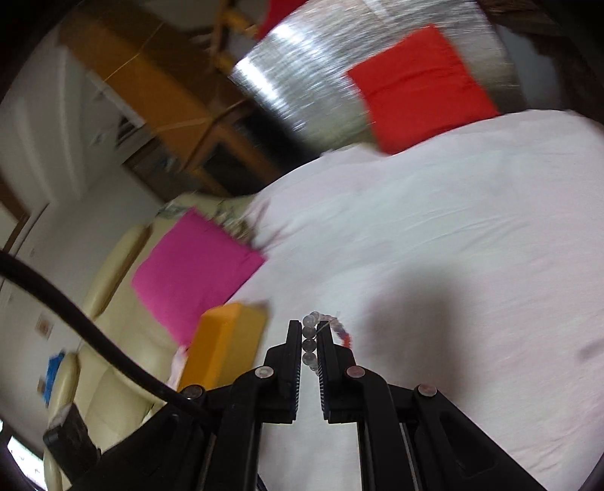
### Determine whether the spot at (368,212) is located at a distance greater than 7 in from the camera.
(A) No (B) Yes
B

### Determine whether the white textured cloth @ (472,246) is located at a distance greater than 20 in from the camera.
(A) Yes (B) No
B

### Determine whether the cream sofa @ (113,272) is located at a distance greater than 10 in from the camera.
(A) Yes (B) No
A

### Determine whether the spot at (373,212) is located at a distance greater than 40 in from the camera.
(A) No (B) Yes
A

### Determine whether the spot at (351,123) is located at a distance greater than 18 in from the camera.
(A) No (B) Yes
B

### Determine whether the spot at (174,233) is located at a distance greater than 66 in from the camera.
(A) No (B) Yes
A

